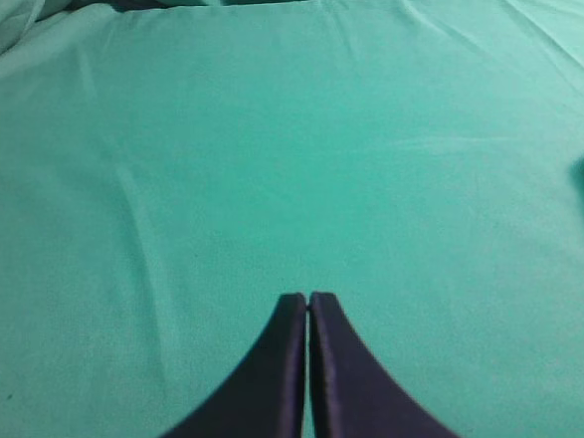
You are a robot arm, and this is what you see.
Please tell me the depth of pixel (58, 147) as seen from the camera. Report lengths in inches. I'd estimate 16.0 in.
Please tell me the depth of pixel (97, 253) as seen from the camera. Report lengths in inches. I'd estimate 12.8 in.
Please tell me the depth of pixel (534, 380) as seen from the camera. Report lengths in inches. I'd estimate 9.5 in.
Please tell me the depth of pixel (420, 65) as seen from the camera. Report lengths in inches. I'd estimate 18.5 in.
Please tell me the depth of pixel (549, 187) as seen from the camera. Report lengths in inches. I'd estimate 13.4 in.
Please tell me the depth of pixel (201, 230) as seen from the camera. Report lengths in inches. I'd estimate 13.1 in.
